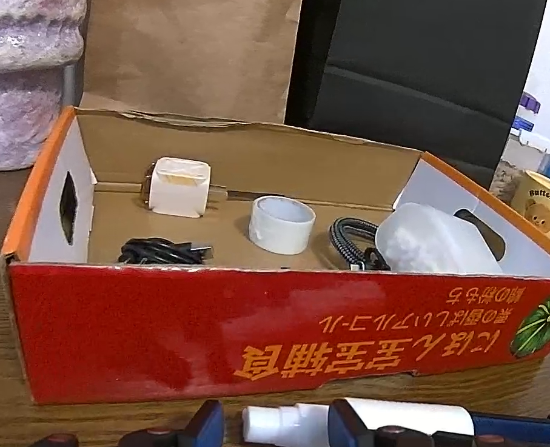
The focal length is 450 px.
[request] checking depth order, the spot at 516,76 or the spot at 373,310 nearer the camera?
[reply] the spot at 373,310
[request] What's the camera depth reading for the spot at 22,43? Round it. Don't use digits.
[reply] thirty centimetres
[request] What is the distance between the camera and the spot at 389,174? Round it. Don't use digits.
[reply] forty-three centimetres
[request] How far does the spot at 59,412 lie from the point of view of this shot? Round it. Don't use digits.
[reply] sixteen centimetres
[request] Is distance camera to the spot at 430,131 smaller than 20 centimetres?
[reply] nope
[request] The spot at 15,360 is how far from the camera? Round it. Don't use digits.
[reply] eighteen centimetres
[request] Estimate the true distance between the spot at 516,76 and the spot at 15,360. Round it. Don't use digits.
[reply] fifty-four centimetres
